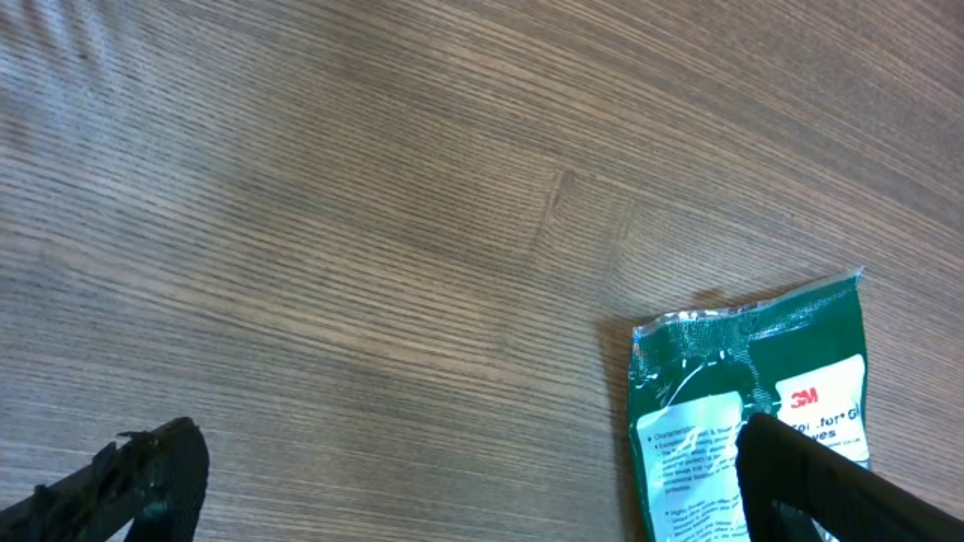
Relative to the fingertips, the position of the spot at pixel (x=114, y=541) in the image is lower.
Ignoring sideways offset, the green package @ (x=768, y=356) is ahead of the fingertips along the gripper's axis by 11.6 centimetres.
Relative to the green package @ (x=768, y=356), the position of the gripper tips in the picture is lower.
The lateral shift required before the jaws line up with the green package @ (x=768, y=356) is 13.4 centimetres to the right.
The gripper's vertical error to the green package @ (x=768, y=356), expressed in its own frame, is 6.2 centimetres down.
